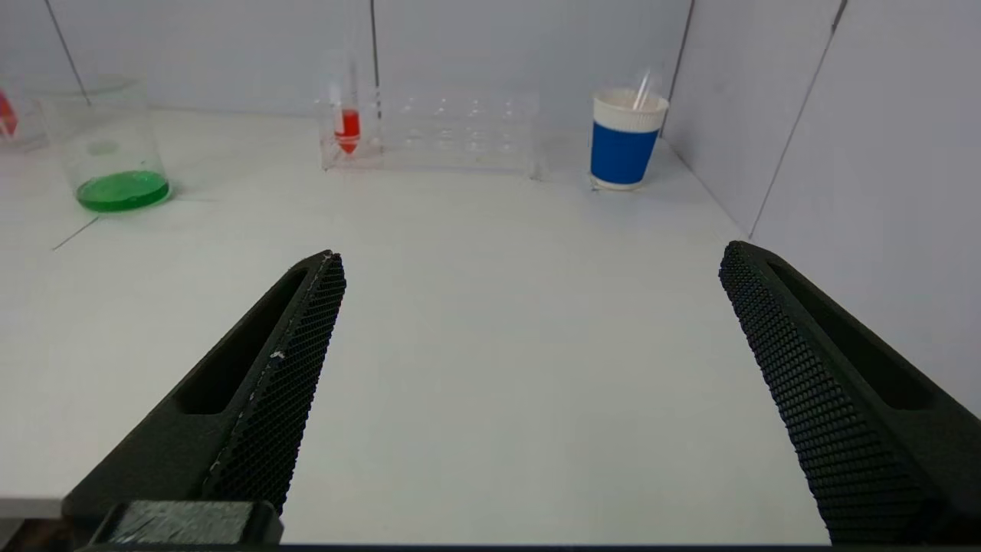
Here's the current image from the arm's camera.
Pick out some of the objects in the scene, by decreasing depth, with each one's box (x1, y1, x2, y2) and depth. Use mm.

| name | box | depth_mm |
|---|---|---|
| blue white paper cup | [590, 88, 669, 190] | 504 |
| clear beaker | [35, 77, 170, 212] | 407 |

